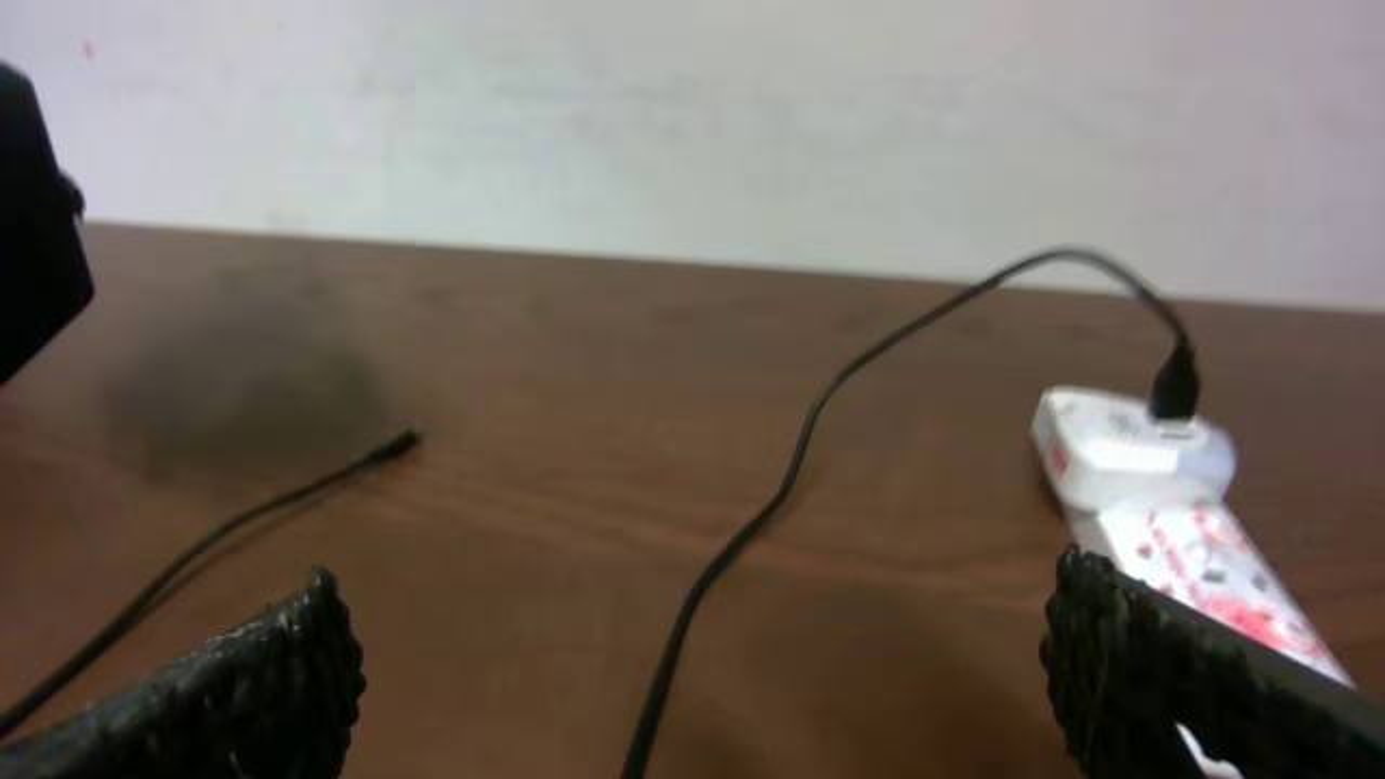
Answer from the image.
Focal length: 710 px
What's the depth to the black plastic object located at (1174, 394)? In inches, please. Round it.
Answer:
12 inches
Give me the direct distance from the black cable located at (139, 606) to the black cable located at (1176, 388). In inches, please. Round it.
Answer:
18 inches
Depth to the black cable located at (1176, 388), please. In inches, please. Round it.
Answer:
12 inches
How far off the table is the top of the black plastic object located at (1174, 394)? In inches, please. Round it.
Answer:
3 inches
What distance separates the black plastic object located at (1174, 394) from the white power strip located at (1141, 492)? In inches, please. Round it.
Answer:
2 inches
